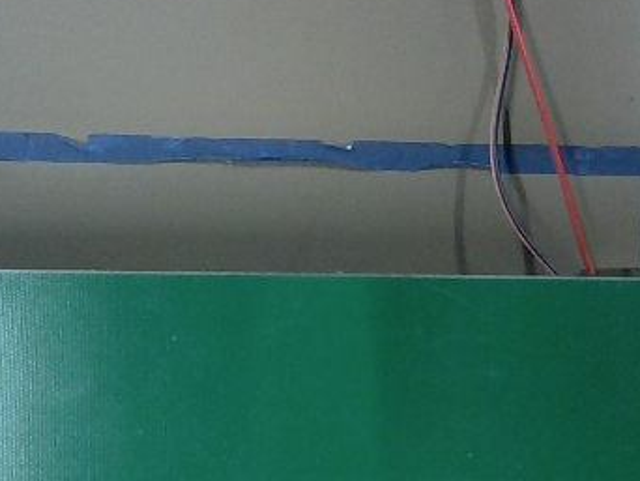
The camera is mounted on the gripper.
Query: Camera distance of point <326, 98>?
Result: 29.6 centimeters
Query: Which has the lower depth value, point <498, 440> or point <407, 171>?
Result: point <498, 440>
Query: Is point <191, 105> more distant from the camera than 64 centimeters? Return a boolean.
Result: false
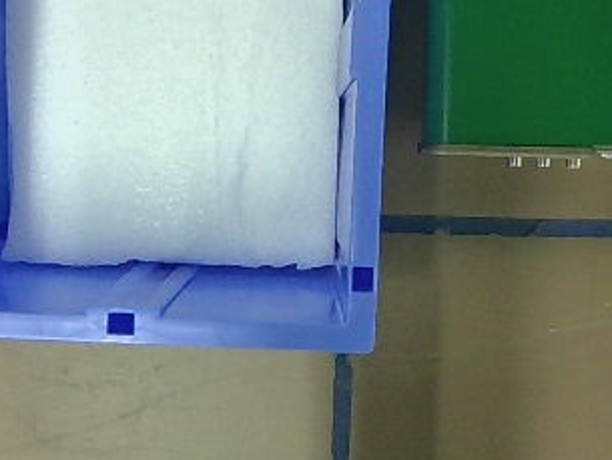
Query: Camera distance of point <171, 205>?
Result: 48.7 centimeters
Query: Is point <458, 183> more distant from the camera than 30 centimeters? Return a boolean.
Result: true
